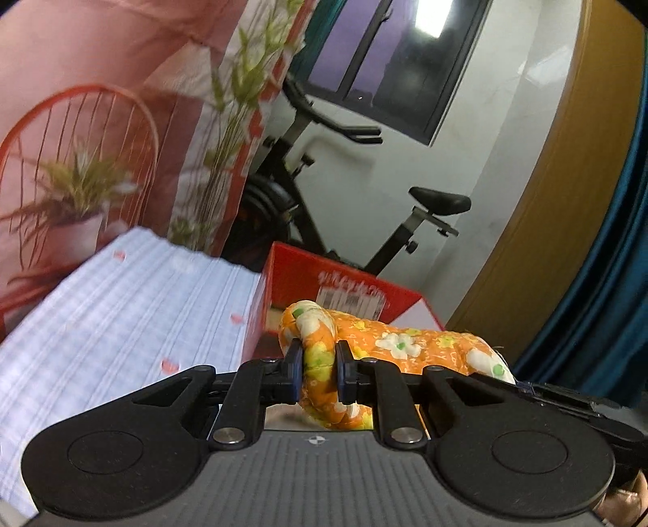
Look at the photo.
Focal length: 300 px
Query: What distance is the spot at pixel (264, 347) from the camera at? Give it in cm. Return JSON.
Result: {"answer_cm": 31.3}
Query: Pick the nearer of the spot at pixel (418, 44) and the table at (122, 307). Return JSON.
Result: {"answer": "table at (122, 307)"}
Query: Report the depth value at the spot at pixel (320, 72). Give it in cm. Return JSON.
Result: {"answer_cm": 135.6}
Query: How much distance separates the camera from the spot at pixel (471, 229)? Give it in cm. Return JSON.
Result: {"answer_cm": 114.0}
Query: How far does the spot at pixel (98, 151) lie from the point of view of this shot? Give it in cm. Return JSON.
Result: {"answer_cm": 40.2}
Query: Which of these two is further from the camera: the spot at pixel (103, 356), the spot at pixel (409, 107)? Return JSON.
Result: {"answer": "spot at pixel (409, 107)"}
